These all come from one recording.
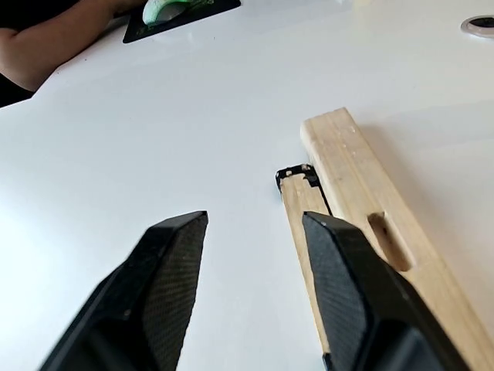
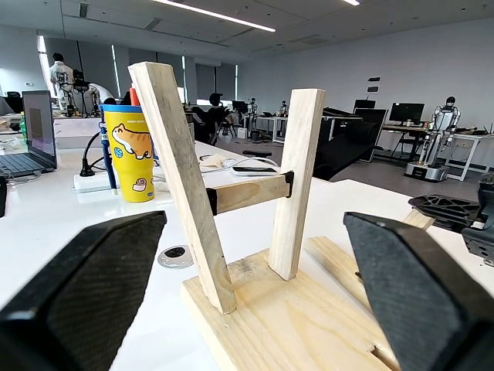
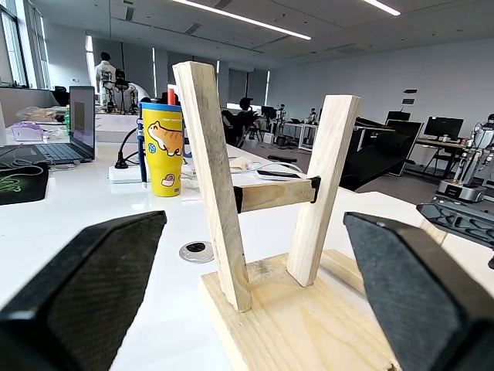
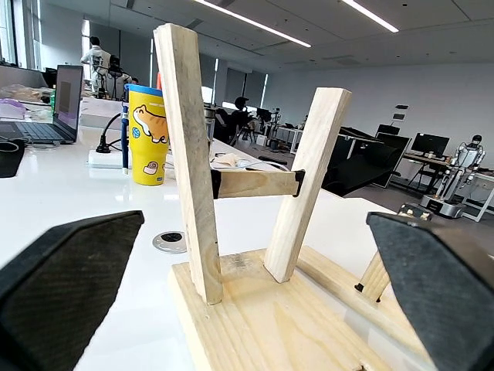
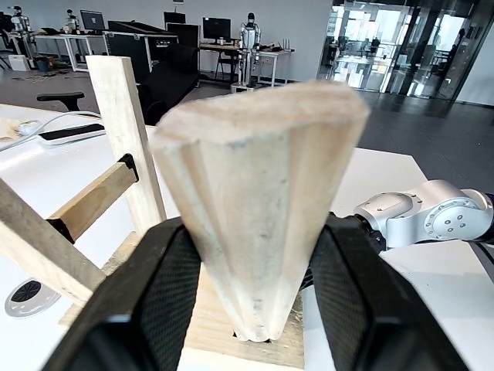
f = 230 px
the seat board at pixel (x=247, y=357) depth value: 20.7 cm
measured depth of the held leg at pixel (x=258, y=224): 6.7 cm
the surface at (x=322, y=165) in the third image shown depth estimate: 26.1 cm
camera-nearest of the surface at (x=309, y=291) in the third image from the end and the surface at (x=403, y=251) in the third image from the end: The surface at (x=403, y=251) in the third image from the end
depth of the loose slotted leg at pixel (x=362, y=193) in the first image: 13.4 cm
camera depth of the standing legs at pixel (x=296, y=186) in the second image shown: 26.3 cm
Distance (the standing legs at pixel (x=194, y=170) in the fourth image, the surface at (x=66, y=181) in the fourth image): 44.7 cm
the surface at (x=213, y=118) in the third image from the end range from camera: 17.1 cm
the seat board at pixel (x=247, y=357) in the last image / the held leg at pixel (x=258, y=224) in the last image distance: 19.2 cm
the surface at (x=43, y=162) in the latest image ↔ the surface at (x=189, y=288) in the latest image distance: 64.4 cm
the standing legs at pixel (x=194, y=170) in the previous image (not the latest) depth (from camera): 17.2 cm
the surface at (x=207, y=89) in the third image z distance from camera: 16.4 cm
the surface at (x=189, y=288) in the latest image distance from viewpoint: 7.9 cm
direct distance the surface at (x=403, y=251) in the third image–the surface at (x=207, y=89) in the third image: 15.5 cm
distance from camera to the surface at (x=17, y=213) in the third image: 41.8 cm
